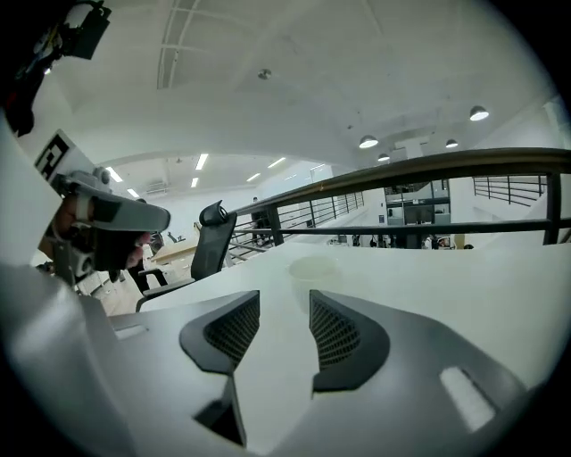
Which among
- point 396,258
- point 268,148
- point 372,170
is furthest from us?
point 268,148

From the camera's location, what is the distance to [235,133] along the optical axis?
7.328 feet

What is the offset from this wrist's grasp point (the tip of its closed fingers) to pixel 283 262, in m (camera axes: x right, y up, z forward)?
(0.001, -0.069, 0.341)

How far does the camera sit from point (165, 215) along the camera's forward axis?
107 millimetres

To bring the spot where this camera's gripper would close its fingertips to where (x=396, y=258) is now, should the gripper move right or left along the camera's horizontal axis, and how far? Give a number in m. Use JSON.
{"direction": "right", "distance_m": 0.305}

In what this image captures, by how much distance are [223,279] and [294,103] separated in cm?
393.7

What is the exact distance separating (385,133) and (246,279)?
251.79 inches

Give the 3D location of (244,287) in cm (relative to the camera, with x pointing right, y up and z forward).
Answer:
(-10.9, -16.2, 33.3)

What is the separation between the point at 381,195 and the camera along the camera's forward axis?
597.9cm

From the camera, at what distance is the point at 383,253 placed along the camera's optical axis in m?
0.34

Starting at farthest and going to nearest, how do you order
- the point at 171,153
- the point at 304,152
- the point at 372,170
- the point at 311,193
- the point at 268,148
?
the point at 304,152 → the point at 268,148 → the point at 171,153 → the point at 311,193 → the point at 372,170

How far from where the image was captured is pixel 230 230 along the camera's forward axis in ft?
2.80

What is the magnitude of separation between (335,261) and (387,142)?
21.895ft

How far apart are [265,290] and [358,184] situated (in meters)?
0.49

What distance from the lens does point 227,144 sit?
2206mm

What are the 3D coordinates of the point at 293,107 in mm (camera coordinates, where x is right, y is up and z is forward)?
(231, 3046, 2771)

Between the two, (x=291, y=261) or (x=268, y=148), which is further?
(x=268, y=148)

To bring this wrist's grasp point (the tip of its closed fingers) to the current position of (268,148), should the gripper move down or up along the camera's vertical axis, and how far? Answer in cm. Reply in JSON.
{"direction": "up", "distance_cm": 180.5}

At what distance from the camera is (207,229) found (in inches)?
41.36

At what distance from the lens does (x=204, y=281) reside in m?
0.39

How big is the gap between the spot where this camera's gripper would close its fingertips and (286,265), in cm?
32.3

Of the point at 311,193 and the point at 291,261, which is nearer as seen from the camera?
the point at 291,261

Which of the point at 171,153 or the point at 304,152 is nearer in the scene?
the point at 171,153

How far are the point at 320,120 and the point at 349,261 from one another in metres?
4.52

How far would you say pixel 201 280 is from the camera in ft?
1.30

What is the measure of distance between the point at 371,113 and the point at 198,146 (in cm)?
474.8

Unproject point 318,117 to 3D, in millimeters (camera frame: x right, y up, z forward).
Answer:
(978, 3155, 3191)
